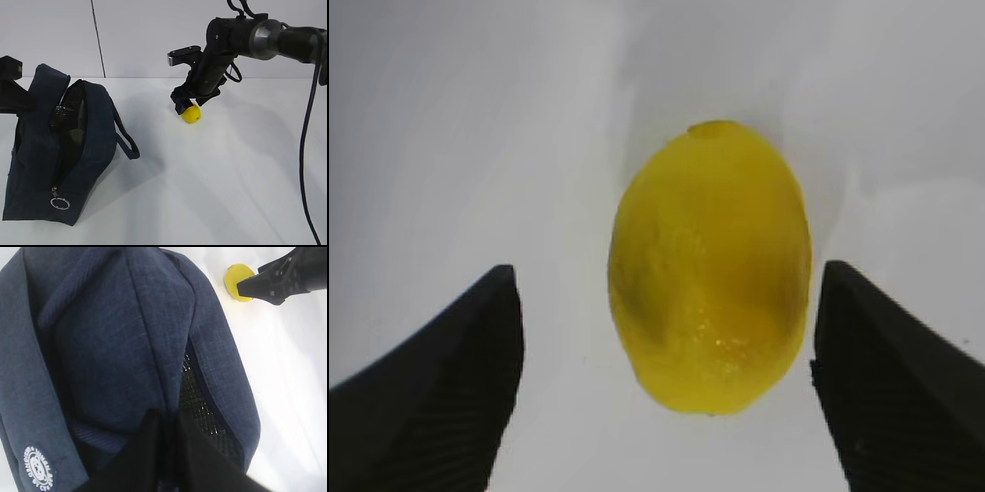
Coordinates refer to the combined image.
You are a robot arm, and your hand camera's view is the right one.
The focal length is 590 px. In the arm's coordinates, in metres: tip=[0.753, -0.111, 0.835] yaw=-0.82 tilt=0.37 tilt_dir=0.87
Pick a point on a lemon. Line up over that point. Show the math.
Lemon: pixel (711, 267)
Where the gripper would land: (665, 303)
Error right in the picture: about 0.010 m
Error up in the picture: about 0.009 m
Picture right, in the arm's axes = (cos(yaw), sin(yaw)) = (cos(-0.82), sin(-0.82)) = (0.682, -0.731)
Picture up, in the arm's axes = (-sin(yaw), cos(yaw)) = (0.731, 0.682)
Move = error right * picture right + error up * picture up = 0.010 * (0.682, -0.731) + 0.009 * (0.731, 0.682) = (0.013, -0.001) m
Goal = tip + move = (0.753, -0.111) + (0.013, -0.001) = (0.766, -0.112) m
Distance to move = sqrt(0.013^2 + (-0.001)^2) = 0.013 m
Already lined up (within 0.02 m)? 0.013 < 0.02, so yes
